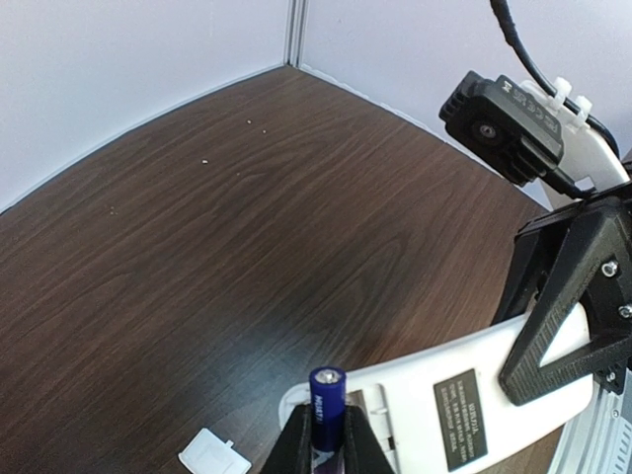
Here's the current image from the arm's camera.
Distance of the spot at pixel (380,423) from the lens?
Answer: 10 cm
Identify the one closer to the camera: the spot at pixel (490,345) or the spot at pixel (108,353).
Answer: the spot at pixel (490,345)
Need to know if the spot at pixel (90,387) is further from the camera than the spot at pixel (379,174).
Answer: no
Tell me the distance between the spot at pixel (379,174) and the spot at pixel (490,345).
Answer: 36 cm
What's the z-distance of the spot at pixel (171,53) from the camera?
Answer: 45 cm
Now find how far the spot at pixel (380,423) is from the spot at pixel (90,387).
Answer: 27 cm
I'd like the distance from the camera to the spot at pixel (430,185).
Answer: 44 cm
